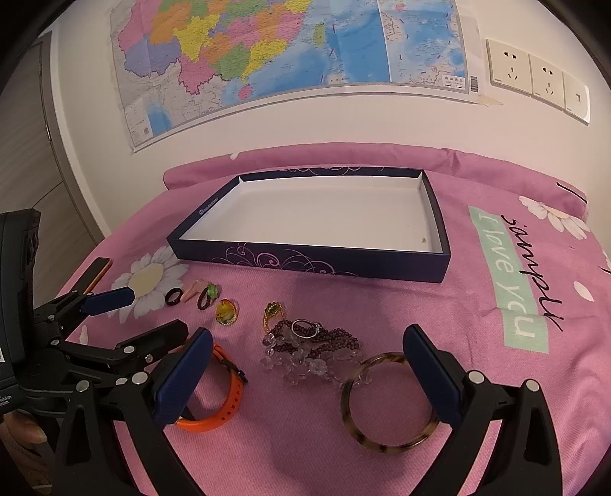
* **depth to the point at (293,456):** 10 centimeters
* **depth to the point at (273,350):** 15 centimeters
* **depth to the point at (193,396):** 13 centimeters
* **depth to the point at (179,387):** 7 centimeters
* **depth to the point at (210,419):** 11 centimeters
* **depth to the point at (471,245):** 20 centimeters
